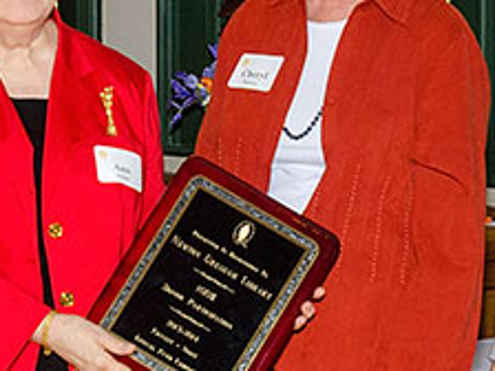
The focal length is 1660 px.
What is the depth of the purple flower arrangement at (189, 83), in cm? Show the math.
Endpoints: (217, 42), (169, 130)
True size: about 29.2 cm
Size in the image = sqrt((217 - 169)^2 + (130 - 42)^2) = 100 px
Depth = focal length * true size / size in the image = 1660 * 29.2 / 100 = 484.7 cm
